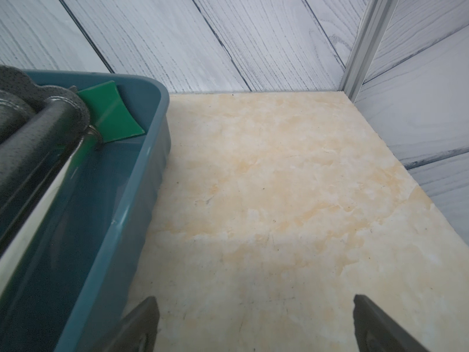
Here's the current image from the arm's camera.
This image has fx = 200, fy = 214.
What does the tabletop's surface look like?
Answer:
It has a cream and tan marbled pattern.
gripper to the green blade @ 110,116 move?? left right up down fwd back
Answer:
Shift 17.4 cm to the left, 5.2 cm up and 17.4 cm forward.
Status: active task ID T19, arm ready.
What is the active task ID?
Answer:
The active task ID is T19.
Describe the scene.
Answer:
A cream, marbled tabletop fills most of the view, with white wood-plank-look panels behind it. On the left is a blue bin holding dark grey cylindrical items and a green piece. Two dark gripper tips show at the bottom edge.
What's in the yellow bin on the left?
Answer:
The bin on the left is blue, not yellow, and it holds dark grey cylindrical items and a flat green piece.
